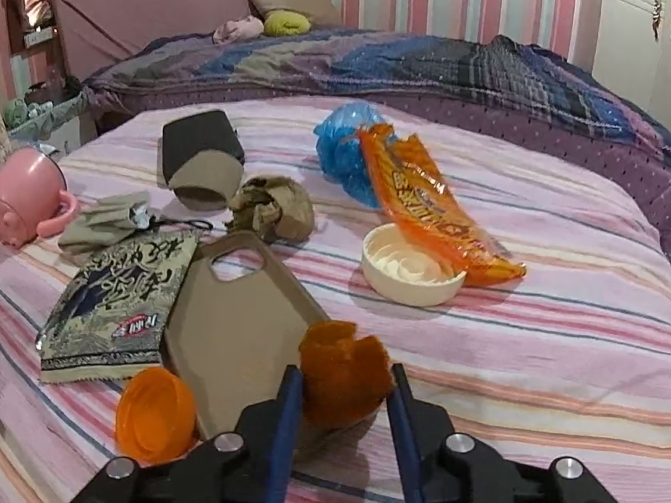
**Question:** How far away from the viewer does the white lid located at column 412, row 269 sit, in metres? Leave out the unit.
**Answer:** 0.202

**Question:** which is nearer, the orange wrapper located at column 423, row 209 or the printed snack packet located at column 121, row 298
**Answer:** printed snack packet

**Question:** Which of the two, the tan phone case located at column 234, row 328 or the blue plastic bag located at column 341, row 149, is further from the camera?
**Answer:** blue plastic bag

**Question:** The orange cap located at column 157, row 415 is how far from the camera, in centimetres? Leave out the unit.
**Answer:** 12.9

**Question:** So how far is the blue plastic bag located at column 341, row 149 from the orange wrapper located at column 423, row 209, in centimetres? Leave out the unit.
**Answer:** 7.8

